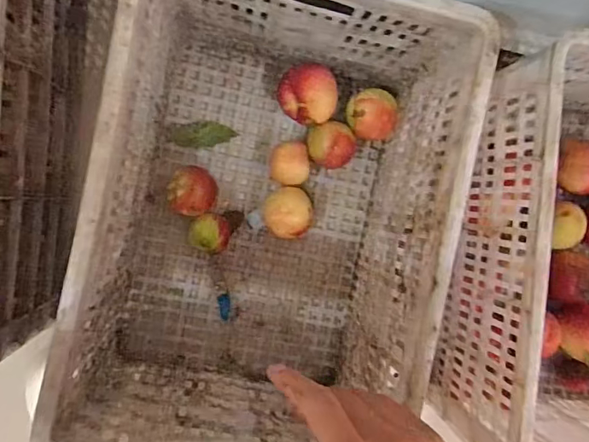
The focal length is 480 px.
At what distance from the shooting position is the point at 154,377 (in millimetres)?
608

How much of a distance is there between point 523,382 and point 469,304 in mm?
148

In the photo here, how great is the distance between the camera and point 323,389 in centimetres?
27.6

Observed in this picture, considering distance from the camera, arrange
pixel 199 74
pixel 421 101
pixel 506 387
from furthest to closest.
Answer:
pixel 199 74 → pixel 421 101 → pixel 506 387

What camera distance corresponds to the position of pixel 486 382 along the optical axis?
0.554 m

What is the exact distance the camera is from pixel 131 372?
0.609m

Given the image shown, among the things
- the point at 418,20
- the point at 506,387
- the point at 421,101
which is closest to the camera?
the point at 418,20

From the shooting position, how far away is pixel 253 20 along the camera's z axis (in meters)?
0.547

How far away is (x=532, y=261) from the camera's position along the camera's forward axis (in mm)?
477

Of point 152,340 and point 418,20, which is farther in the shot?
point 152,340

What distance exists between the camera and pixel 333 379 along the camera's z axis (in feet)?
2.248

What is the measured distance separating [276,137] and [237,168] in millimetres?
70

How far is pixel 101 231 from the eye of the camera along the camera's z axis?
0.419 metres

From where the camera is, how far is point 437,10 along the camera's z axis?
0.443 m

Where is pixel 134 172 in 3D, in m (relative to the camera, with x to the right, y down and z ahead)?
(-0.165, -0.050, 0.495)

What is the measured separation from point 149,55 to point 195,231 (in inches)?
9.06

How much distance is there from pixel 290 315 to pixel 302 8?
0.409m

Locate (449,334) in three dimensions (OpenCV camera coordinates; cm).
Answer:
(20.9, 15.4, 64.8)

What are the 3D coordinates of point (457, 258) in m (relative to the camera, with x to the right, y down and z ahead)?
(0.221, 0.050, 0.650)

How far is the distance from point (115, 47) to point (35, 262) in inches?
10.73

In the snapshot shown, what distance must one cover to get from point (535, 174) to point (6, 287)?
530 millimetres

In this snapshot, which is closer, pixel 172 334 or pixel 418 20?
pixel 418 20

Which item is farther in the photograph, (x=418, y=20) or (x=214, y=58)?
(x=214, y=58)
